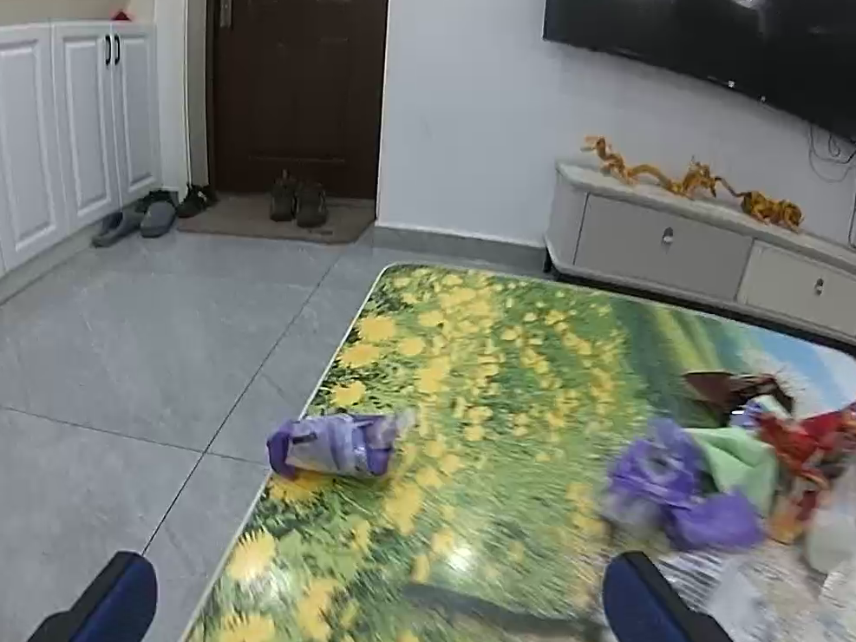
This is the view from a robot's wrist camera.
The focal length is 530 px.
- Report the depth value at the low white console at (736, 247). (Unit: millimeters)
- 1354 mm
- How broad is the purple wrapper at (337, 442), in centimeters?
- 3.2 cm
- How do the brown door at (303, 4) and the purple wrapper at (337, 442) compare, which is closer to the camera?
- the purple wrapper
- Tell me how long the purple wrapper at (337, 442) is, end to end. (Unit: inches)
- 2.6 in
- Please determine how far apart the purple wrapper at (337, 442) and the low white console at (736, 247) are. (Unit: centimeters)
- 165.2 cm
